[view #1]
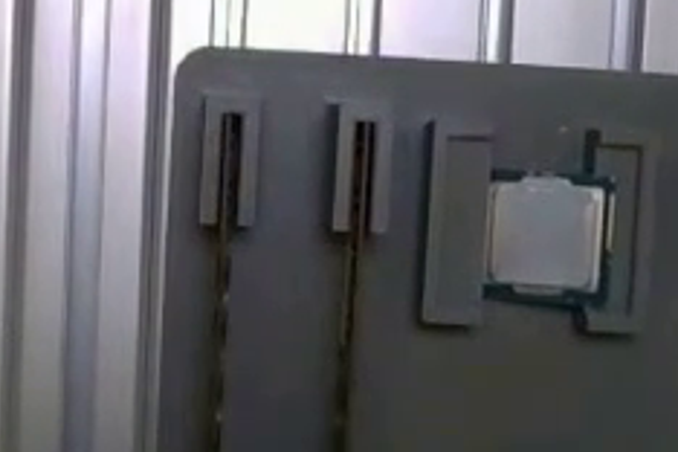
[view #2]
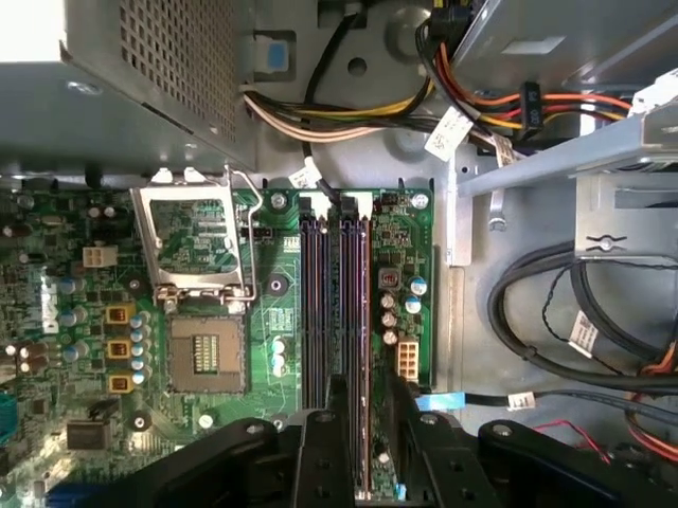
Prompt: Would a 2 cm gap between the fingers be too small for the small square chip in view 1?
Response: yes

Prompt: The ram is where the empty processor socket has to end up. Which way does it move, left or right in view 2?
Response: right

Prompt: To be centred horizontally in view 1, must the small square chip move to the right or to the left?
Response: left

